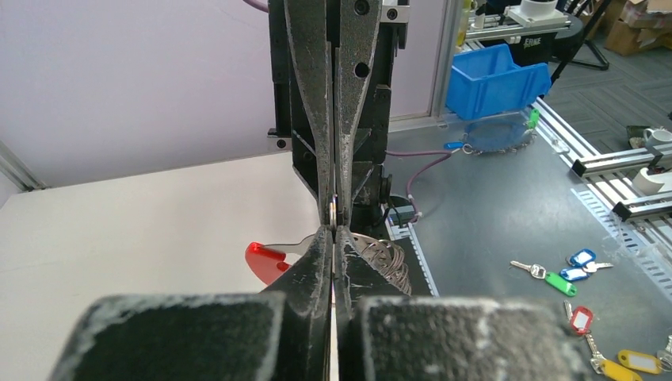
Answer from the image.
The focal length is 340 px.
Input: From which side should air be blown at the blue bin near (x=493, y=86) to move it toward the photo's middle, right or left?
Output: right
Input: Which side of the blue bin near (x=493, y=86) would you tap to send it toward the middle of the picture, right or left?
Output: right
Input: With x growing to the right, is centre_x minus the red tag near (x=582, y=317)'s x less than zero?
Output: yes
